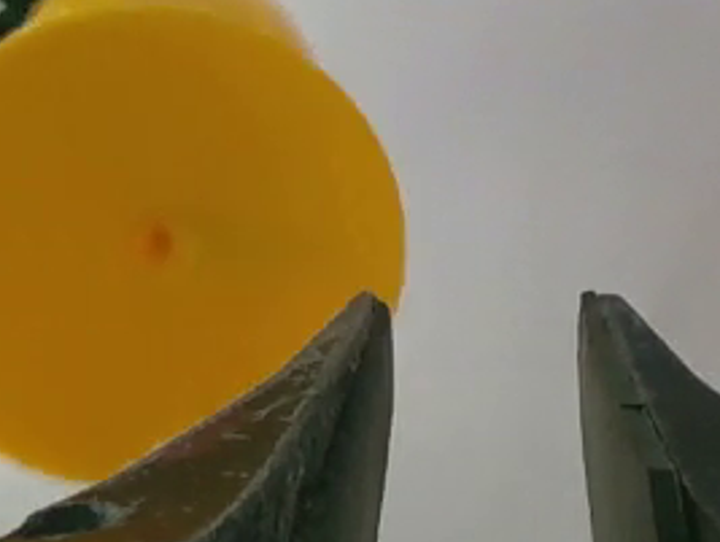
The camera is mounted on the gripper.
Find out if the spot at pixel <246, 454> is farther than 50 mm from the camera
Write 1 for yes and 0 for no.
1
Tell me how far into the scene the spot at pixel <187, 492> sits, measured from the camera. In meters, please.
About 0.083 m.
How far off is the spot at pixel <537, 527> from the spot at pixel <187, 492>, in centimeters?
About 84.7 cm.
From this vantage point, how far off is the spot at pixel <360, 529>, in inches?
About 4.5 in.
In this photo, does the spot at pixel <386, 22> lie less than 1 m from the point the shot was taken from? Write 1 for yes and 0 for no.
1
